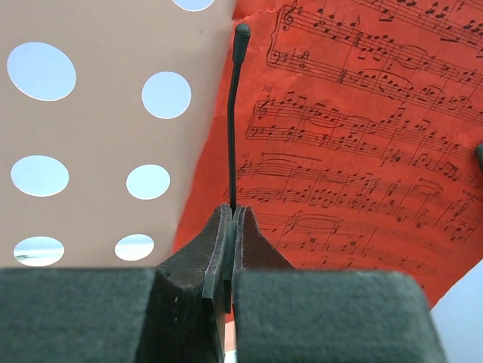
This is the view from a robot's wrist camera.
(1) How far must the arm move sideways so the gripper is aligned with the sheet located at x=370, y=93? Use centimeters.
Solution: right: 6.8 centimeters
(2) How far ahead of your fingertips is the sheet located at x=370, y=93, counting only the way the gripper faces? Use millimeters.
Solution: 51 millimeters
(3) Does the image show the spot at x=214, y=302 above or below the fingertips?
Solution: below
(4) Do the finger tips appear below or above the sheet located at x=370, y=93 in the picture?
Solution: below
